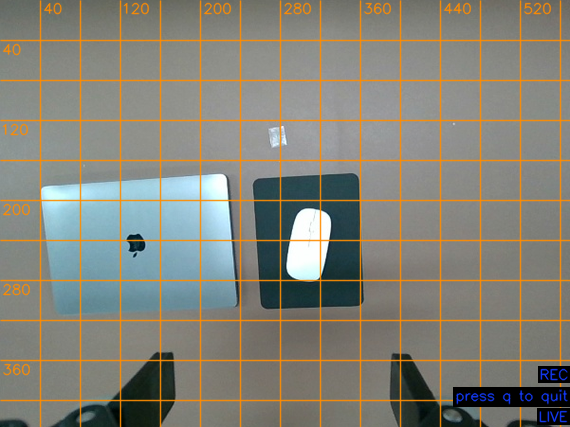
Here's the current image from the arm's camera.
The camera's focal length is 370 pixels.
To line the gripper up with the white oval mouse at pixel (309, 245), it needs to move 14 mm to the right.
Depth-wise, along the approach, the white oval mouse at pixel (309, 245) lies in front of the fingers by 395 mm.
